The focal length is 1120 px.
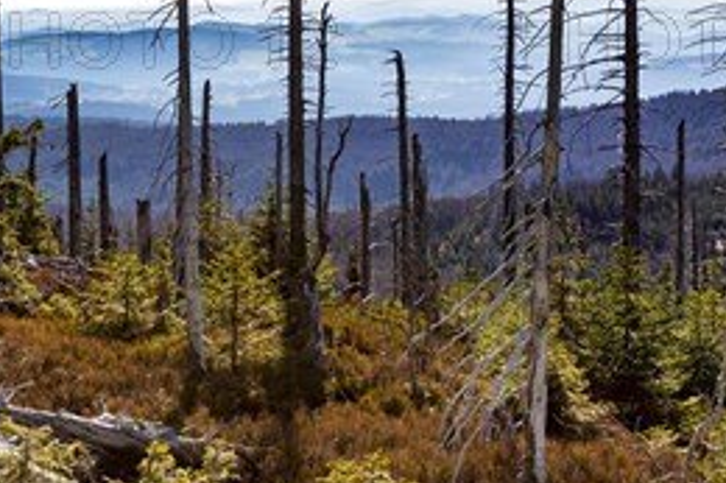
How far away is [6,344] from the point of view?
17.6 meters

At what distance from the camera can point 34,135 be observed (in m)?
23.0

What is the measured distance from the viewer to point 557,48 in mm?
13440

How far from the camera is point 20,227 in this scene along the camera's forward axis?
30.2 m

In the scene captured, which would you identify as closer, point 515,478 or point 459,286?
point 515,478

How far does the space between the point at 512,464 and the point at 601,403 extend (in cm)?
655

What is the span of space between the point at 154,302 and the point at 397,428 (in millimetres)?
7401

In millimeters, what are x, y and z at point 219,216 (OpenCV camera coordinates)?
(-3147, -544, 24388)

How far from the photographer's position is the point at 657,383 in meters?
22.2

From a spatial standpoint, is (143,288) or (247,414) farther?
(143,288)

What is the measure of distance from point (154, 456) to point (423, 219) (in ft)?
57.4

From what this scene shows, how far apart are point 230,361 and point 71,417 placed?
612 cm

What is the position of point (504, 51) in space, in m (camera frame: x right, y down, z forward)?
(4.12, -5.60, 33.28)

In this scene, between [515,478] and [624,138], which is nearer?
[515,478]

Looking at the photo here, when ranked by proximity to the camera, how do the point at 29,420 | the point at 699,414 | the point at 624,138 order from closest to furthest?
the point at 29,420, the point at 699,414, the point at 624,138

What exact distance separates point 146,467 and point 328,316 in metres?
14.8

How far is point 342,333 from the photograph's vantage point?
954 inches

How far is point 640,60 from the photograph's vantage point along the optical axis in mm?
27945

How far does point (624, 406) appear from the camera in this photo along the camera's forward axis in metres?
22.0

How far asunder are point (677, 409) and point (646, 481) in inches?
263

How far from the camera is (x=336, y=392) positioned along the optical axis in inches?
740

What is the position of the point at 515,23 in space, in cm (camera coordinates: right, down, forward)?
(423, -611, 3163)

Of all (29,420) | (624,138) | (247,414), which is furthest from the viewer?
(624,138)
